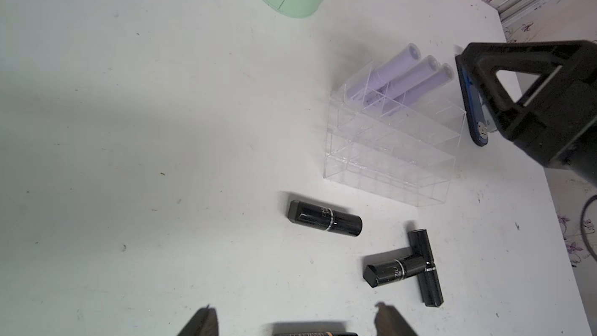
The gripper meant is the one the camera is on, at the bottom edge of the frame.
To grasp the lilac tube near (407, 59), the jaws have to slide right.
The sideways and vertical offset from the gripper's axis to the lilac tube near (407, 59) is 9.3 centimeters right and 4.9 centimeters up.
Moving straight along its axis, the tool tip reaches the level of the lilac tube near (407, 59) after 19.2 centimeters.
